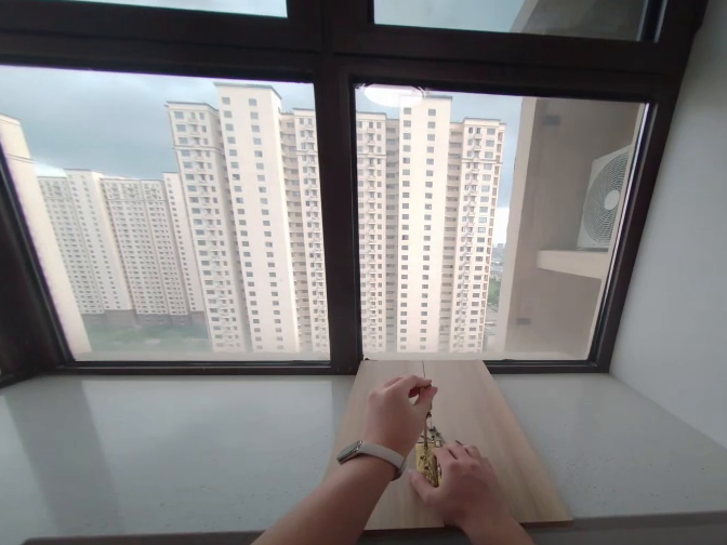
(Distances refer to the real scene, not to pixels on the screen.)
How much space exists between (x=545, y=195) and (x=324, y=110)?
3.984ft

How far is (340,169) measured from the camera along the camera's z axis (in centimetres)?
82.6

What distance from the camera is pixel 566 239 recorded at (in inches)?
63.01

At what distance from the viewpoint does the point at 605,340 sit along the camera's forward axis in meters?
0.82

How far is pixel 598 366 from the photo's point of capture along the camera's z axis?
0.84m

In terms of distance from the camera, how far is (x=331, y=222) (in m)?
0.85

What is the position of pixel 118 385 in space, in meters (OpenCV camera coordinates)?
(-0.706, 0.449, 1.091)

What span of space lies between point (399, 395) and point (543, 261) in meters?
1.59

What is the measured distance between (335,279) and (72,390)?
3.001 feet

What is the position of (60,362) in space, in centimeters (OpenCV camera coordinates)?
(-81.4, 33.9, 106.3)

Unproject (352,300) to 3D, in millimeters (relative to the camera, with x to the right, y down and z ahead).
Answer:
(-25, 97, 877)

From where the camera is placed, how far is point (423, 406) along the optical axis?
40.6 cm

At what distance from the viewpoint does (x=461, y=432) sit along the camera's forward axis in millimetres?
534

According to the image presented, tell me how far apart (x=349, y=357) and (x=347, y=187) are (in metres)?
0.55

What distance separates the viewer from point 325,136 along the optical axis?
0.82m

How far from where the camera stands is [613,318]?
0.81 meters
